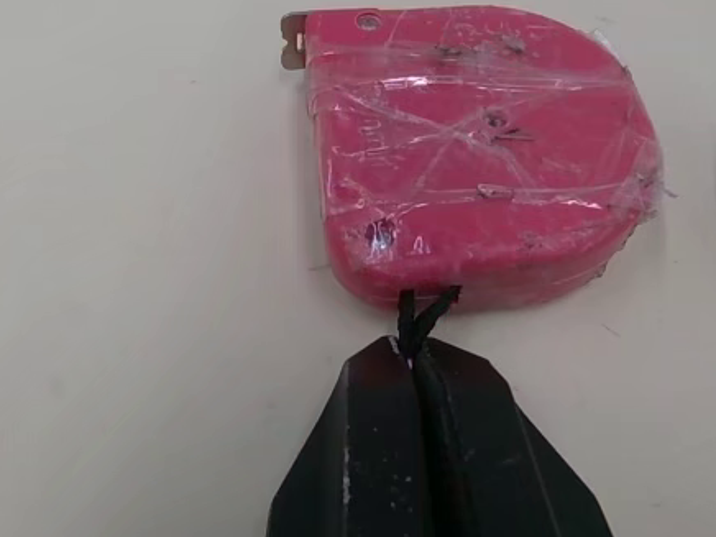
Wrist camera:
Q: Camera-to-pink tape measure at <483, 155> range? Answer in mm. A rough figure will do. Answer in a sentence.
A: The range from the camera to the pink tape measure at <483, 155> is 106 millimeters.
Q: Which object lies further away from the lens, pixel <675, 220> or pixel <371, 353>? Answer in a sentence.
A: Measured from the camera, the farther of pixel <675, 220> and pixel <371, 353> is pixel <675, 220>.
Q: nearer the camera? pixel <503, 127> or pixel <322, 7>
Answer in a sentence.
A: Between pixel <503, 127> and pixel <322, 7>, the lens is nearest to pixel <503, 127>.
Q: Estimate the camera's range to pixel <370, 263>. Answer in mm. A rough figure will do. Answer in a sentence.
A: The camera is separated from pixel <370, 263> by 95 millimeters.
Q: Is the gap between the camera and pixel <260, 447> smaller than 50 millimeters? Answer yes or no.
A: No.
Q: What's the range from the camera to pixel <437, 234>? Answer in mm. A rough figure will do. Answer in a sentence.
A: The estimated depth of pixel <437, 234> from the camera is 98 millimeters.
Q: Distance, the pink tape measure at <483, 155> to pixel <371, 353>? Answer in mm. A rough figure will do. Answer in a sentence.
A: The straight-line distance between the pink tape measure at <483, 155> and pixel <371, 353> is 39 millimeters.
